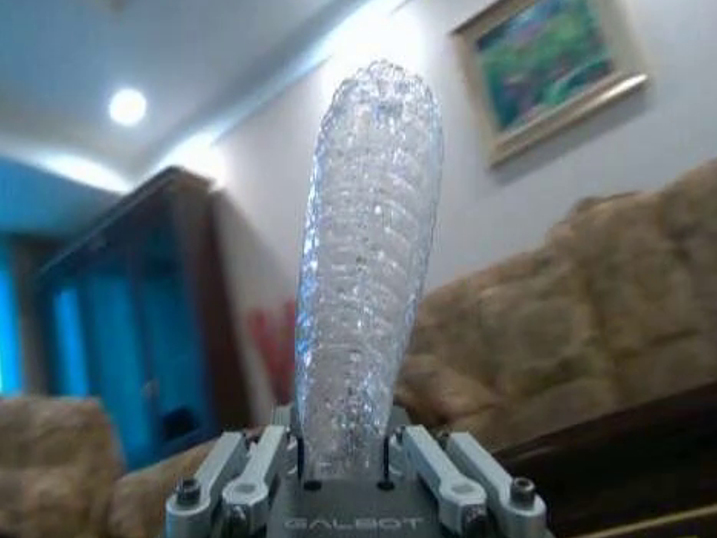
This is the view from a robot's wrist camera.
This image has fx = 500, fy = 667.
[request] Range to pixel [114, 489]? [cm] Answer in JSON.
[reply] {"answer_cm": 180.9}
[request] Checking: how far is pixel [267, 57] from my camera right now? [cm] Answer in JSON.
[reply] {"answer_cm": 332.7}
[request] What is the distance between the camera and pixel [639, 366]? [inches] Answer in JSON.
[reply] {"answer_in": 81.3}
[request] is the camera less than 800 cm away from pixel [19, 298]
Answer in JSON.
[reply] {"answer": true}
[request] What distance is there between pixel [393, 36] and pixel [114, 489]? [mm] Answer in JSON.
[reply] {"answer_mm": 2396}
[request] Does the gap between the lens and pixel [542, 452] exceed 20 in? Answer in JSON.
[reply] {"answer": true}
